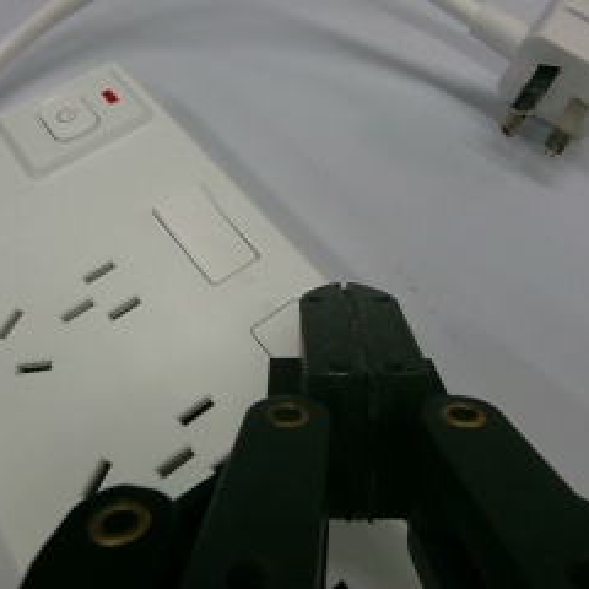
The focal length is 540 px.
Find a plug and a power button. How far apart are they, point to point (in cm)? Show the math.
Plug: at (582, 55), depth ≈ 15.3 cm
Power button: at (67, 116), depth ≈ 15.4 cm
Difference in the image plane ≈ 15.0 cm
Depth difference = 15.4 − 15.3 = 0.1 cm
Straight-line distance = √(difference in the image plane² + depth difference²) = √(15.0² + 0.1²) = 15.0 cm
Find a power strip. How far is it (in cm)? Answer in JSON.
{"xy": [99, 278], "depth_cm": 12.9}
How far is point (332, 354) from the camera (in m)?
0.083
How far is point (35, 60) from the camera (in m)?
0.210
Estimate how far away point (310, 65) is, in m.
0.204
